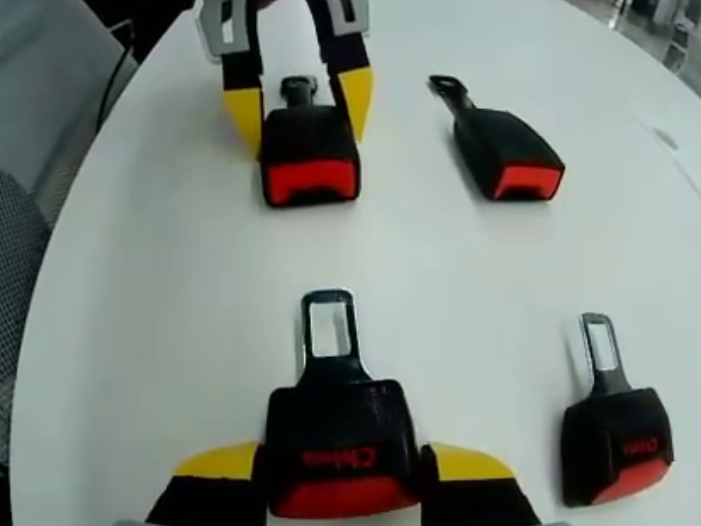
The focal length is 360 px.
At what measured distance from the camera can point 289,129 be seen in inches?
7.67

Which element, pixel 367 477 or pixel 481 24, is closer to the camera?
pixel 367 477

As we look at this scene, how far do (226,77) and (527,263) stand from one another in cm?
19.8

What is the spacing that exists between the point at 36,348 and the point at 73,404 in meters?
0.049

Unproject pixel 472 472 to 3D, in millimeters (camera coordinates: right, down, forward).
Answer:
(35, 57, 84)

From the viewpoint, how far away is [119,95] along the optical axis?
331 millimetres

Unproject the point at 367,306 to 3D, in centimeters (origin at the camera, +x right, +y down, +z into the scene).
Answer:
(0.8, 2.0, 16.7)

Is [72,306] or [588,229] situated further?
[588,229]

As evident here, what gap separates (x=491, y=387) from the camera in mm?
146

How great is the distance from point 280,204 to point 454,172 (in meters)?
0.118

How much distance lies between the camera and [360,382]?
0.423 feet

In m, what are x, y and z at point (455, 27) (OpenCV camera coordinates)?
(0.152, -0.335, 0.416)

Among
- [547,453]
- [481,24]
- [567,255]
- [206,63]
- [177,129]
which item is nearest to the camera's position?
[547,453]

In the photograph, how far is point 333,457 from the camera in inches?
4.07

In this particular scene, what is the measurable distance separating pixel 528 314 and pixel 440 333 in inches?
2.05

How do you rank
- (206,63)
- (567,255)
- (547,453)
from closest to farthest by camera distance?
(547,453) < (567,255) < (206,63)

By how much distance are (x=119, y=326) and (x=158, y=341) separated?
0.087ft

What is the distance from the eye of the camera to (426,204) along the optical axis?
210 mm

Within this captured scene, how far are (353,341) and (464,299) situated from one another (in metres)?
0.062

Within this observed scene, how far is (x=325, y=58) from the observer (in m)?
0.192

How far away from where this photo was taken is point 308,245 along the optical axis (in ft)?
0.615

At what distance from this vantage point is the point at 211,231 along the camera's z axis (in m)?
0.191

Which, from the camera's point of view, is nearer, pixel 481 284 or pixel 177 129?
pixel 481 284
